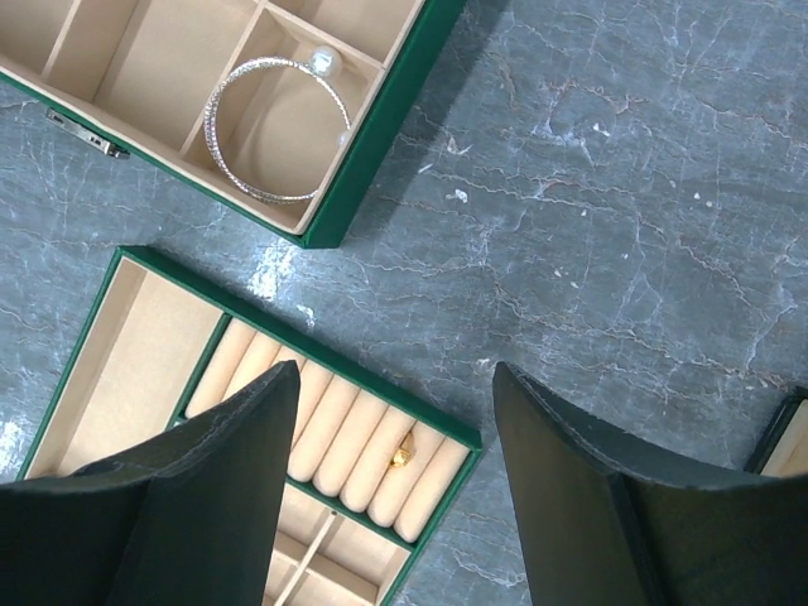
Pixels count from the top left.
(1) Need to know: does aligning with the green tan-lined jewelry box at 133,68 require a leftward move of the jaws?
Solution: yes
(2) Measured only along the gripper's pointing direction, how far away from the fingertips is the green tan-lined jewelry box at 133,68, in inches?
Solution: 7.3 in ahead.
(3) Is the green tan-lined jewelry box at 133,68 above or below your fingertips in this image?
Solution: The green tan-lined jewelry box at 133,68 appears above the fingertips in the image.
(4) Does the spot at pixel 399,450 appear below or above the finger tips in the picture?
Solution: In the picture, the spot at pixel 399,450 is below the finger tips.
